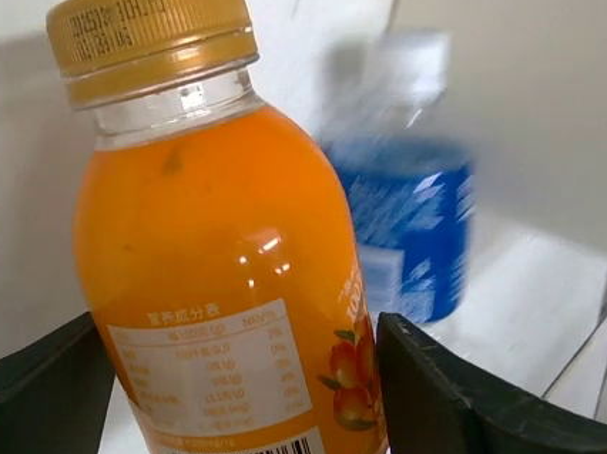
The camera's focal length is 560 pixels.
The camera sees the surface at x=154, y=238 at a depth of 100 millimetres.
The camera sees the surface at x=355, y=195 at a depth of 222 millimetres.
The camera sees the surface at x=344, y=87 at a depth of 247 millimetres.
The camera sees the surface at x=22, y=406 at a depth of 87 millimetres.
